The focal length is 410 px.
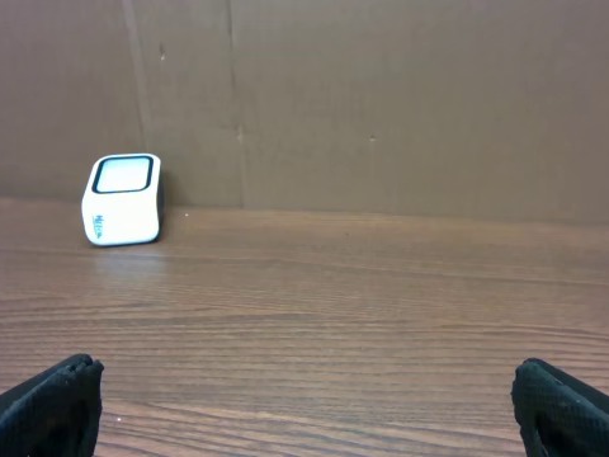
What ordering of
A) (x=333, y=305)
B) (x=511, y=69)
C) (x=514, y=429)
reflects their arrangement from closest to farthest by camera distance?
(x=514, y=429) < (x=333, y=305) < (x=511, y=69)

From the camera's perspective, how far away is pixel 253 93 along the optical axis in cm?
57.4

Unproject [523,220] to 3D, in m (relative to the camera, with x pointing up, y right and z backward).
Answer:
(0.012, 0.328, -0.604)

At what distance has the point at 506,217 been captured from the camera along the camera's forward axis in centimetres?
60.6

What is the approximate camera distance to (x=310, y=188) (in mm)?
626

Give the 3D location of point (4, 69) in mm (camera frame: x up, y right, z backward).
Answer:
(233, -437, -608)

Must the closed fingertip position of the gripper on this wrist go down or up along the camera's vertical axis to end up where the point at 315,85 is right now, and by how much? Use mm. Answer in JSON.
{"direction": "up", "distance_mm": 229}

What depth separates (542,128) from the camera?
1.786ft

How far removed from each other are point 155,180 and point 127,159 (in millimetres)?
66

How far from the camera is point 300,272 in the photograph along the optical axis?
48.1 cm

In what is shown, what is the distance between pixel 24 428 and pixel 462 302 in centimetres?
41.5

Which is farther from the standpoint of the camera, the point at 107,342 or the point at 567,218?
the point at 567,218

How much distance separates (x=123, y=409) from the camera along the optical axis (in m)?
0.309

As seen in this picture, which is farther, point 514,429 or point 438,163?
point 438,163

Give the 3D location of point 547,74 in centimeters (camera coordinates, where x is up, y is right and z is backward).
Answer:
(19.8, 31.2, -51.3)

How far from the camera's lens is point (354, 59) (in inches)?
21.13

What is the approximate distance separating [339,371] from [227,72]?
1.388ft

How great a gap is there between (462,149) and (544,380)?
53.7cm

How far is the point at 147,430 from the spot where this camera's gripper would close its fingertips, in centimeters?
25.2

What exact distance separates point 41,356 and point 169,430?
0.500 ft

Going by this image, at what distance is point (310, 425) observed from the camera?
294 mm

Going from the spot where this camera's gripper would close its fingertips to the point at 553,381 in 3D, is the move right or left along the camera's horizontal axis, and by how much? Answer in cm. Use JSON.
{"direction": "right", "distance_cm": 4.6}

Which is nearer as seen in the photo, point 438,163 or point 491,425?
point 491,425

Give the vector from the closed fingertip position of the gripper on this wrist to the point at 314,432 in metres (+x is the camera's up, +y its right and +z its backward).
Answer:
(-0.109, 0.004, -0.194)

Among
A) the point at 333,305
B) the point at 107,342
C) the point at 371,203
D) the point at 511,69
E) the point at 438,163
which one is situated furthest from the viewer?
the point at 371,203

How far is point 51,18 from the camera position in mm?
566

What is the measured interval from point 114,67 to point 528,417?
25.42 inches
